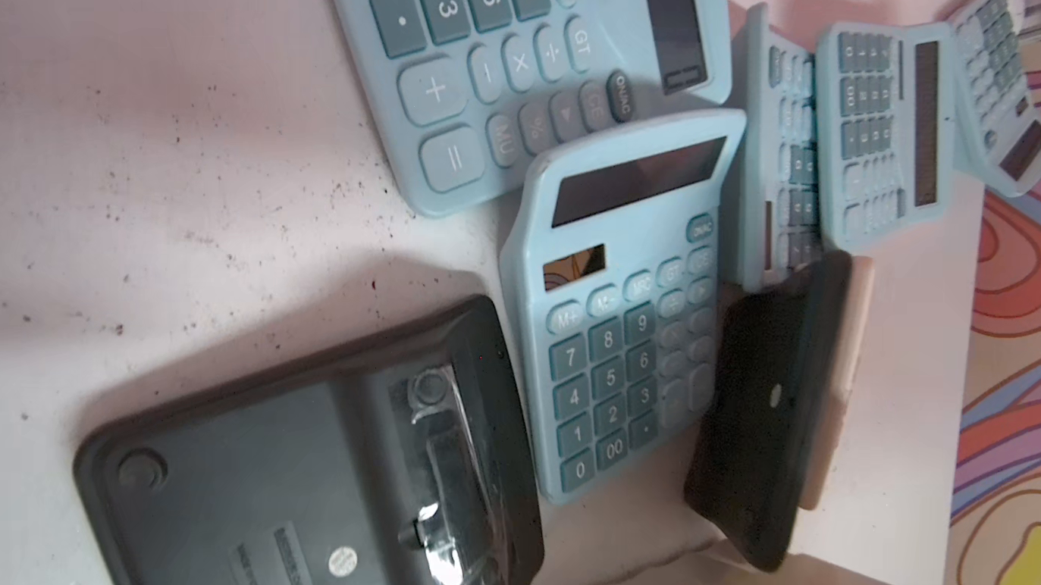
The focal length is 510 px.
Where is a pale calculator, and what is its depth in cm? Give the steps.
Position in the image: (1011, 141)
Endpoints: (957, 12), (1026, 192)
Apparent size = √((1026 − 957)² + (192 − 12)²) = 193 px
Real size ≈ 14.6 cm
Depth = focal length × real size / apparent size = 510 × 14.6 / 193 = 38.6 cm
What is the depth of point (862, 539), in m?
0.410
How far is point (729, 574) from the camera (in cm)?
25.5
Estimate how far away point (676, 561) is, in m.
0.278
